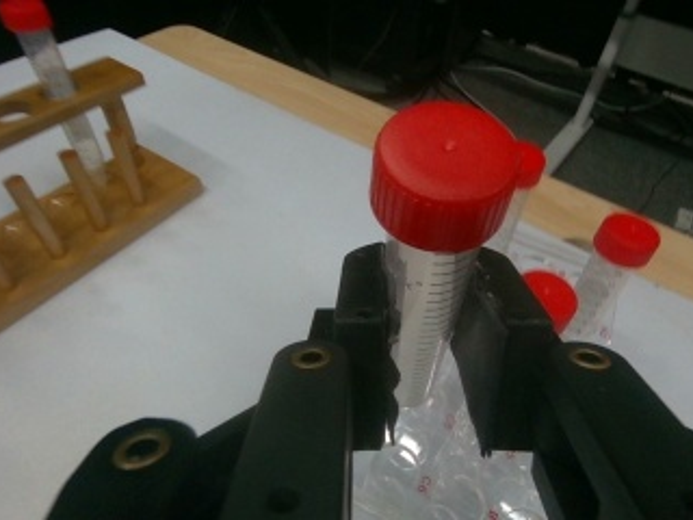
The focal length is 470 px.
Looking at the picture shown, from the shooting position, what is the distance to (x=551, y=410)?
0.071 meters

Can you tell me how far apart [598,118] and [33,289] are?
181.0 centimetres

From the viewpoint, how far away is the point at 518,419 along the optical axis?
0.078 metres

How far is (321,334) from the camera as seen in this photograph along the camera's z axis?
0.282 feet

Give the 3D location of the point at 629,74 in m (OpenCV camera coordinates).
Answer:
(1.091, -0.715, 1.741)

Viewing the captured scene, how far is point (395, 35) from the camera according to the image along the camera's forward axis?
4.784ft

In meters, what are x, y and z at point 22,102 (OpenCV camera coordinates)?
(-0.186, -0.090, 0.281)

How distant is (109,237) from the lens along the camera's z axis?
12.16 inches

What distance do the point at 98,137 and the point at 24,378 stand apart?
0.223 metres

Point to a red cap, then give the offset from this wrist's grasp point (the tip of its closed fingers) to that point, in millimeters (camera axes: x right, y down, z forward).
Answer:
[447,185], offset (-5, -15, -61)

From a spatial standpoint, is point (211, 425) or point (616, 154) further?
point (616, 154)

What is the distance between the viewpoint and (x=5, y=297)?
0.902 feet

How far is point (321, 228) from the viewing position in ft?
1.118

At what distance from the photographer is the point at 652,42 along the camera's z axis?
1311mm

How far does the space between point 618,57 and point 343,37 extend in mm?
852

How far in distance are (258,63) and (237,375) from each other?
1.323 feet

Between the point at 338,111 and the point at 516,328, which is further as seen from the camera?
the point at 338,111

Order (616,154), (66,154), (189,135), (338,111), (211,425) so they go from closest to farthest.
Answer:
(211,425)
(66,154)
(189,135)
(338,111)
(616,154)
